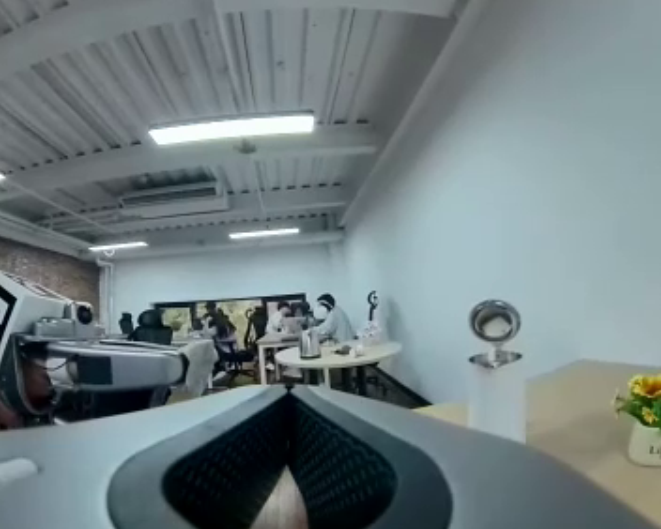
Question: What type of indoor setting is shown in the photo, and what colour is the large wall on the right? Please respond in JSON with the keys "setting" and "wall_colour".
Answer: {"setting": "office or workshop", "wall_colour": "white"}

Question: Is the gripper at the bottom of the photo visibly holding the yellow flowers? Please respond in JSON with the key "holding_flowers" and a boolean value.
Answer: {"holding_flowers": false}

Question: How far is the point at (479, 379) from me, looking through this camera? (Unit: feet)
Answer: 1.9 ft.

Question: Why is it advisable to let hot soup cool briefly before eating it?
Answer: Allowing hot soup to cool briefly helps to prevent burns to the mouth and tongue.

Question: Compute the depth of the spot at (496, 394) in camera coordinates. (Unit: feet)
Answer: 1.8 ft.

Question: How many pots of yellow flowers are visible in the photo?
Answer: One pot

